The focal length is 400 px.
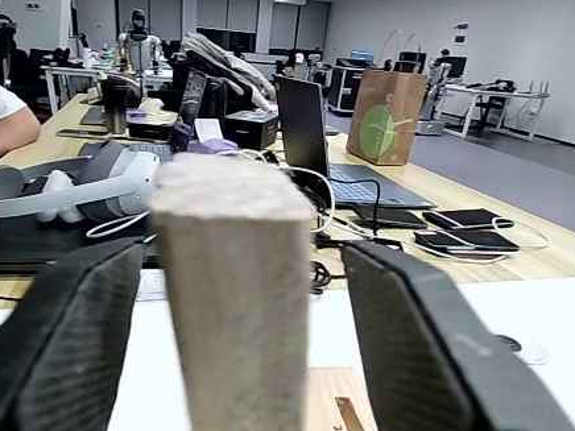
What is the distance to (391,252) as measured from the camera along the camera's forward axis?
0.291 feet

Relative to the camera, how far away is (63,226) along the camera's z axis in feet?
1.92

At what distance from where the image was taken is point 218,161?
106 mm

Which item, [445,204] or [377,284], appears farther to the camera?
[445,204]

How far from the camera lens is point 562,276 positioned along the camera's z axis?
0.68 meters

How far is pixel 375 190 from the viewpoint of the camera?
100.0 cm

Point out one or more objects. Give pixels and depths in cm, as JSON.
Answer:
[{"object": "pale wooden stool leg", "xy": [230, 373], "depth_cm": 9.1}]

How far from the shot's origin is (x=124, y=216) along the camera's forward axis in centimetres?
58.8

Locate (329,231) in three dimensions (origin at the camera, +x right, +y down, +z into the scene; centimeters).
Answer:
(7.4, 2.9, 74.1)

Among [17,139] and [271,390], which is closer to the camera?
[271,390]

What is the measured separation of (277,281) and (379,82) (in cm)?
133.7

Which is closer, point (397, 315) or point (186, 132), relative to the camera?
point (397, 315)

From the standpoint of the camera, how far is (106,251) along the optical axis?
8.0 cm

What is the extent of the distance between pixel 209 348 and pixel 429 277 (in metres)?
0.05

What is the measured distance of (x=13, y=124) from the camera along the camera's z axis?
100.7 centimetres

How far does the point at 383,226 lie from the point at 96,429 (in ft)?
2.53

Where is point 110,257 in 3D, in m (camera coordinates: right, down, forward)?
(-0.036, 0.009, 0.077)

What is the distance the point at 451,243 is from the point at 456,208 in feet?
0.79
